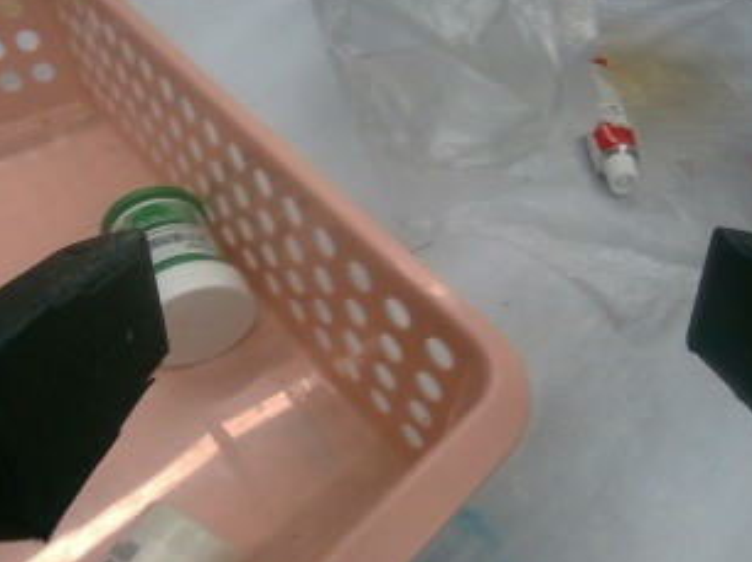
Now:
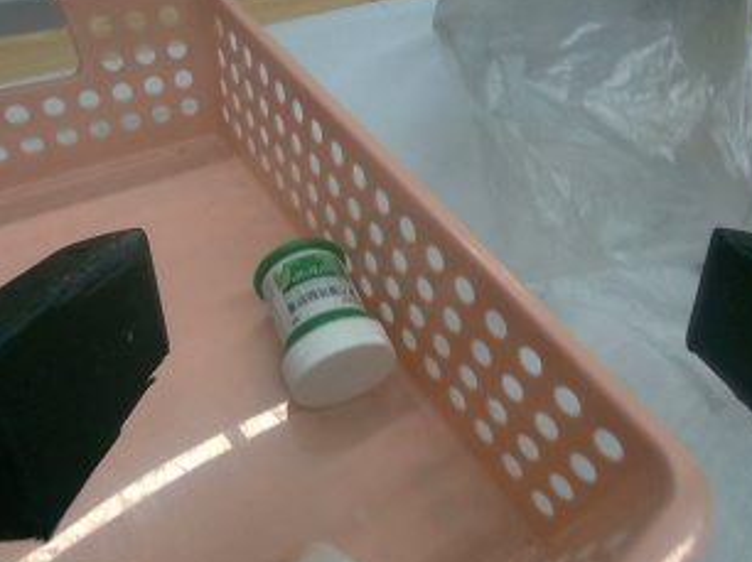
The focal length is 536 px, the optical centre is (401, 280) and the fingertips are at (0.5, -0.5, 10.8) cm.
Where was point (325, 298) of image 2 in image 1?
[167, 245]
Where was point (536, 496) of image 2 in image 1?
[406, 430]
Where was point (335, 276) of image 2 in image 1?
[182, 223]
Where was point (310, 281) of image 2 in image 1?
[154, 229]
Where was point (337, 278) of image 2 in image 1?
[184, 225]
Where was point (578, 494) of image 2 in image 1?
[433, 416]
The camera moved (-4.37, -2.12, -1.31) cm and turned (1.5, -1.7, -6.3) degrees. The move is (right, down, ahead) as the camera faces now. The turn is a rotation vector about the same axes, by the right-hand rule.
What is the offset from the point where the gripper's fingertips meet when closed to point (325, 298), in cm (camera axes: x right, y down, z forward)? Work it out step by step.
In image 1: (167, 245)
Lens distortion: small
Corrected for the turn = (167, 245) rotated by (-1.5, 1.7, 6.3) degrees = (190, 235)
Parallax in x = 190 - 325 = -135 px
Pixels from centre = 190 - 401 = -211 px
Depth = (focal length * move right - pixels from centre * move ahead) / parallax = (536 * (-4.37) - (-211) * (-1.31)) / (-135) = (-2342.32 - 276.41) / (-135) = -2618.73 / (-135) = 19.4 cm
Right of the camera = (x - centre x) * depth / focal length = (325 - 401) * 19.4 / 536 = -2.8 cm
Down from the camera = (y - centre y) * depth / focal length = (298 - 280) * 19.4 / 536 = 0.7 cm
From the fingertips = (right, down, depth) - fingertips = (-2.8, 0.7, 19.4) - (0.5, -0.5, 10.8) = (-3.3, 1.2, 8.6) cm
Between the fingers? no
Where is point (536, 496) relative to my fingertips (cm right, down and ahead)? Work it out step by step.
In image 1: (406, 430)
Lens distortion: small
Corrected for the turn = (406, 430) rotated by (-1.5, 1.7, 6.3) degrees = (405, 446)
Parallax in x = 405 - 536 = -131 px
Pixels from centre = 405 - 401 = 4 px
Depth = (focal length * move right - pixels from centre * move ahead) / parallax = (536 * (-4.37) - 4 * (-1.31)) / (-131) = (-2342.32 - (-5.24)) / (-131) = -2337.08 / (-131) = 17.8 cm
Right of the camera = (x - centre x) * depth / focal length = (536 - 401) * 17.8 / 536 = 4.5 cm
Down from the camera = (y - centre y) * depth / focal length = (496 - 280) * 17.8 / 536 = 7.2 cm
From the fingertips = (right, down, depth) - fingertips = (4.5, 7.2, 17.8) - (0.5, -0.5, 10.8) = (4.0, 7.7, 7.0) cm
Between the fingers? no
